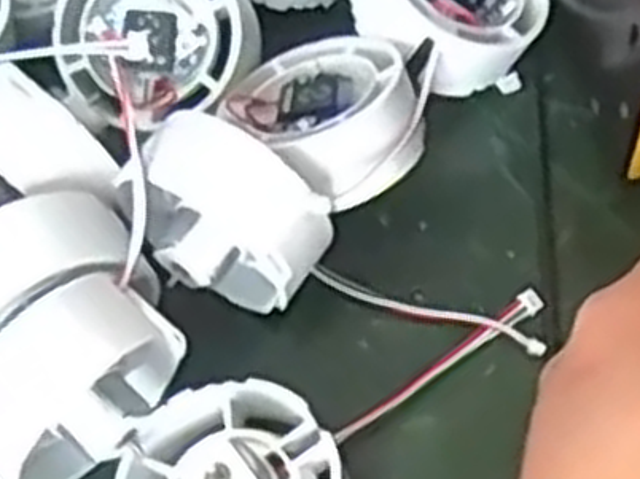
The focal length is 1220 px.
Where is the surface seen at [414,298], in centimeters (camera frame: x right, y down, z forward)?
(2.6, 1.6, 33.7)

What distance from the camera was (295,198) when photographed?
307mm

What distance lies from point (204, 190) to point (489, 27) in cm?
10.0

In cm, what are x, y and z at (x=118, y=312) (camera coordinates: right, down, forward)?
(-4.9, 1.8, 30.3)

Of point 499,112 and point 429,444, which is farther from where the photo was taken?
point 499,112

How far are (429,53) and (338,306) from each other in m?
0.075

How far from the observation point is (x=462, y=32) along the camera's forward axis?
1.114 ft

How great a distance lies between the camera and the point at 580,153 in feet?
1.163

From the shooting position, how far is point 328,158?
0.320 meters

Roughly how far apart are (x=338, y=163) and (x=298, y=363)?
0.185ft

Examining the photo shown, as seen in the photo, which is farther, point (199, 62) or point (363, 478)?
point (199, 62)

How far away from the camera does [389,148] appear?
32.6 centimetres

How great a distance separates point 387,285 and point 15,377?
10.3 cm

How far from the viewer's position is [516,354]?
326mm

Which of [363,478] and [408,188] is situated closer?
[363,478]

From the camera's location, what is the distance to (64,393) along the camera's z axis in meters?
0.300

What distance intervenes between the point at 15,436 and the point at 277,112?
10.9 cm

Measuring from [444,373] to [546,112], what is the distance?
3.52 inches

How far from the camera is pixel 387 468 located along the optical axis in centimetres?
31.4

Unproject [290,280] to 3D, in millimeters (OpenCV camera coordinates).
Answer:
(-7, 11, 312)

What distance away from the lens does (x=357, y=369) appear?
333mm
